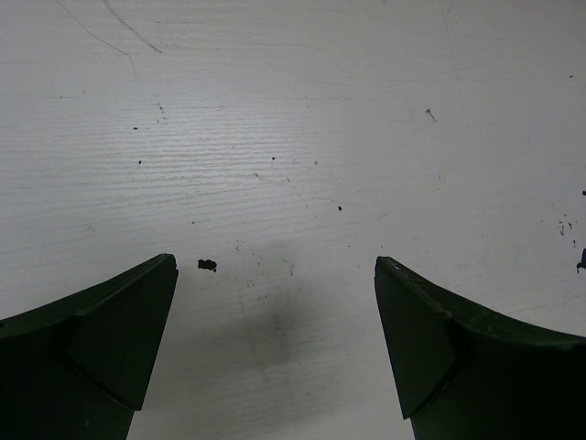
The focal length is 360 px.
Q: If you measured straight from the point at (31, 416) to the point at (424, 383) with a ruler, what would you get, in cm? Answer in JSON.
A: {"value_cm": 9.2}
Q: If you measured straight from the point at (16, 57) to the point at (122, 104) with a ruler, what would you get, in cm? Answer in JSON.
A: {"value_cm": 5.2}
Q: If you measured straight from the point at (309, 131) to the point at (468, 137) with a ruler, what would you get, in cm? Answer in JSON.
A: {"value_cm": 11.7}
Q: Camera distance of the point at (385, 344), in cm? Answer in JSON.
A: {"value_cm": 22.8}
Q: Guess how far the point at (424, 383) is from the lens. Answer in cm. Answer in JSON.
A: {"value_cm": 9.7}
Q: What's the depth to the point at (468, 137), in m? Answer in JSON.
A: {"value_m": 0.248}
